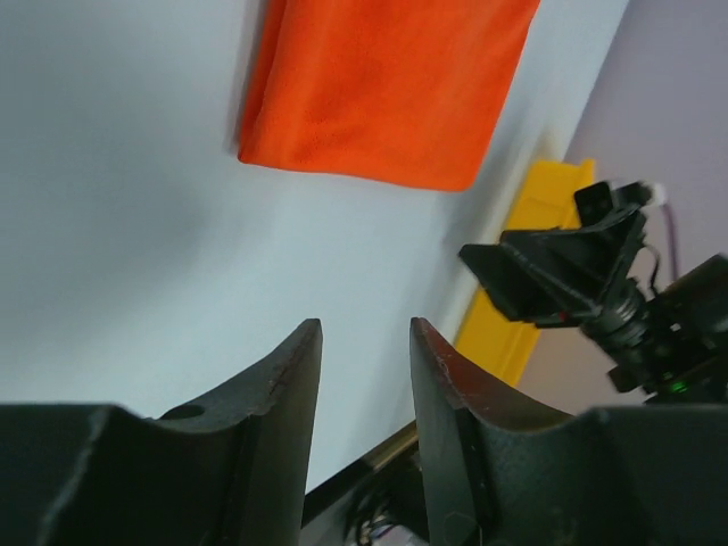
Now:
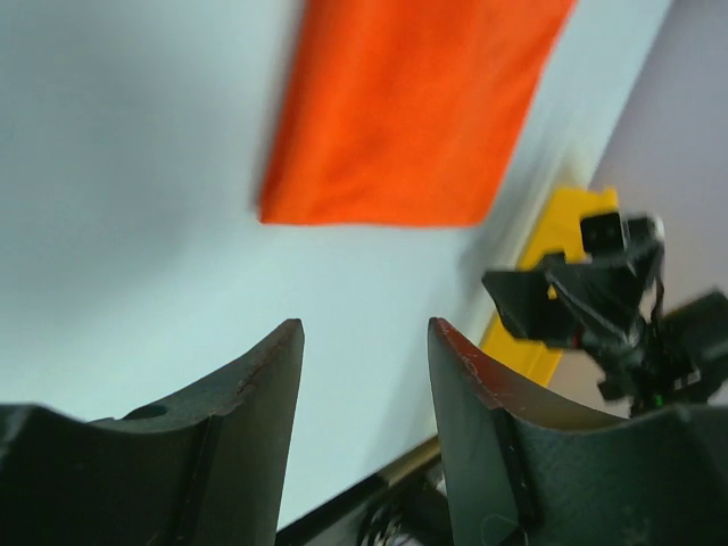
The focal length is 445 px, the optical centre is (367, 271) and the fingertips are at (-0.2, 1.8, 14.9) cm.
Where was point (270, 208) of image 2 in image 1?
[250, 146]
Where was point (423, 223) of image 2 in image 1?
[413, 182]
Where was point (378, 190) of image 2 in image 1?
[365, 138]
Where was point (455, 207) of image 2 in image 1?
[445, 167]
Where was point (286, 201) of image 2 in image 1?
[267, 139]
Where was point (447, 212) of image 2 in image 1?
[437, 171]
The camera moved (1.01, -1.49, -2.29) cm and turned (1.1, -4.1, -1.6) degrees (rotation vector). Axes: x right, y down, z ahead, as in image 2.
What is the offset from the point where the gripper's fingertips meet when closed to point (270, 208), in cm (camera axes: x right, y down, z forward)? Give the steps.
Same point in image 1: (250, 146)
Lens distortion: small
Without the rotation = (250, 146) rotated by (-1.1, 4.1, 1.6) degrees = (287, 154)
Shift in y = 154 - 208 = -54 px
Pixels from centre = 154 - 271 = -117 px
Depth = (focal length * move down - pixels from centre * move ahead) / shift = (445 * (-1.49) - (-117) * (-2.29)) / (-54) = (-663.05 - 267.93) / (-54) = -930.98 / (-54) = 17.2 cm
Right of the camera = (x - centre x) * depth / focal length = (270 - 367) * 17.2 / 445 = -3.7 cm
Down from the camera = (y - centre y) * depth / focal length = (208 - 271) * 17.2 / 445 = -2.4 cm
Offset = (right, down, depth) - fingertips = (-3.7, -2.4, 17.2) - (-0.2, 1.8, 14.9) = (-3.5, -4.2, 2.3) cm
Would closing now pinch that exact spot? no
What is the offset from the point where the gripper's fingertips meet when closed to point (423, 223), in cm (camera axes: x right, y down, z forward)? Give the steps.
Same point in image 1: (413, 182)
Lens distortion: small
Without the rotation = (413, 182) rotated by (-1.1, 4.1, 1.6) degrees = (448, 192)
Shift in y = 192 - 223 = -31 px
Pixels from centre = 192 - 271 = -79 px
Depth = (focal length * move down - pixels from centre * move ahead) / shift = (445 * (-1.49) - (-79) * (-2.29)) / (-31) = (-663.05 - 180.91) / (-31) = -843.96 / (-31) = 27.2 cm
Right of the camera = (x - centre x) * depth / focal length = (423 - 367) * 27.2 / 445 = 3.4 cm
Down from the camera = (y - centre y) * depth / focal length = (223 - 271) * 27.2 / 445 = -2.9 cm
Offset = (right, down, depth) - fingertips = (3.4, -2.9, 27.2) - (-0.2, 1.8, 14.9) = (3.6, -4.7, 12.3) cm
Would closing now pinch that exact spot? no
